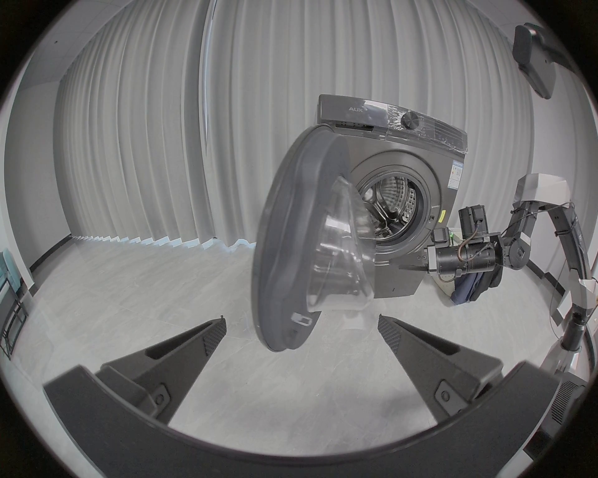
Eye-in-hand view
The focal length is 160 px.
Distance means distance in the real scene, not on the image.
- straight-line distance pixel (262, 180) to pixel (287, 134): 338 mm.
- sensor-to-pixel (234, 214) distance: 1154 mm.
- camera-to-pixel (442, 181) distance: 470 mm.
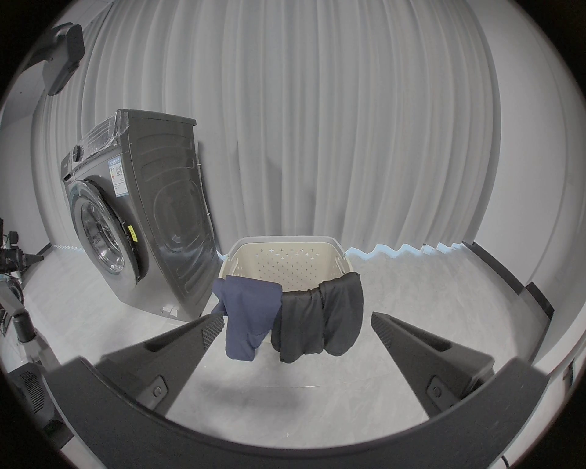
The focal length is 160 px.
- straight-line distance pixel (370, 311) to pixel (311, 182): 736 mm.
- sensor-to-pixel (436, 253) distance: 1060 mm.
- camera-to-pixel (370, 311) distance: 677 mm.
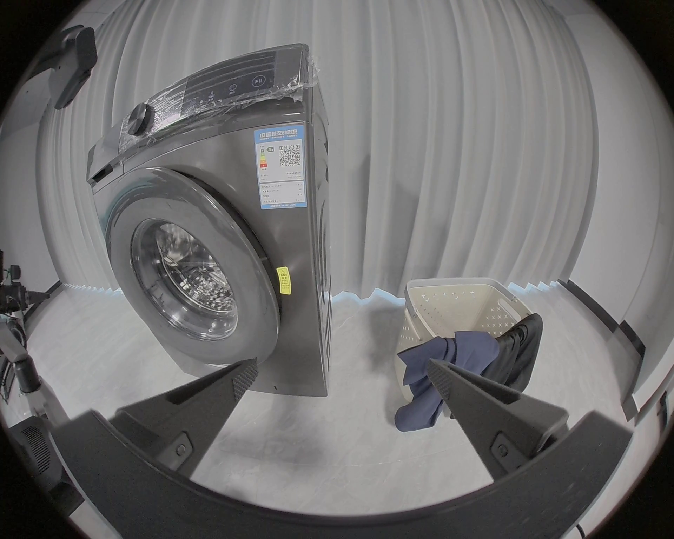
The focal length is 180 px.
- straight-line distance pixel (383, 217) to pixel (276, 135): 732 mm.
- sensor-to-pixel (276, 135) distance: 197 mm.
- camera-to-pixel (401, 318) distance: 885 mm.
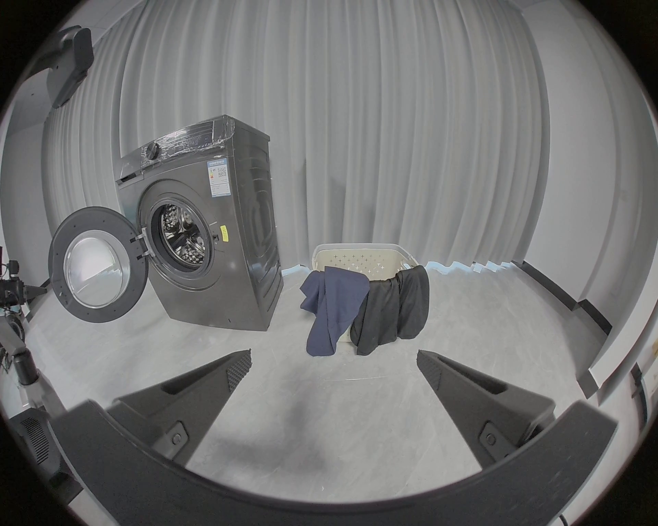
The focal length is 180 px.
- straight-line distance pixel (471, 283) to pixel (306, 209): 1259 mm.
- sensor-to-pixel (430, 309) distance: 892 mm.
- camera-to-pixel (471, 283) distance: 1087 mm.
